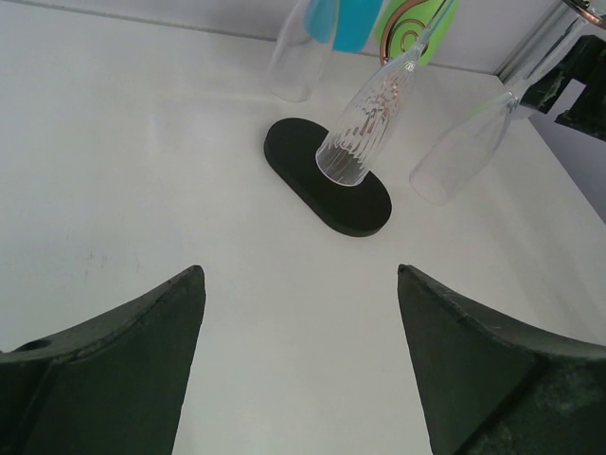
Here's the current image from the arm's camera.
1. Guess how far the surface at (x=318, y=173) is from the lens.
About 52cm.
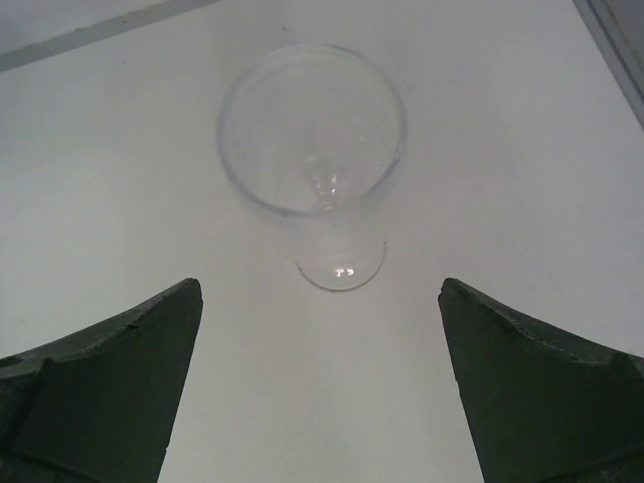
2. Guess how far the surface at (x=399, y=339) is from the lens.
About 28cm.
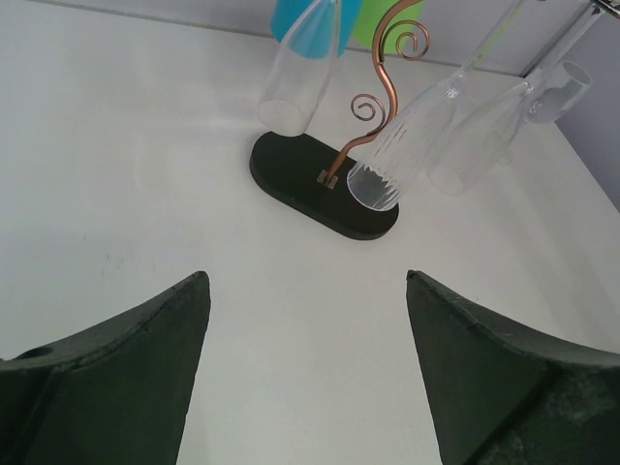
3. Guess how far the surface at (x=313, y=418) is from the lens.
About 37cm.
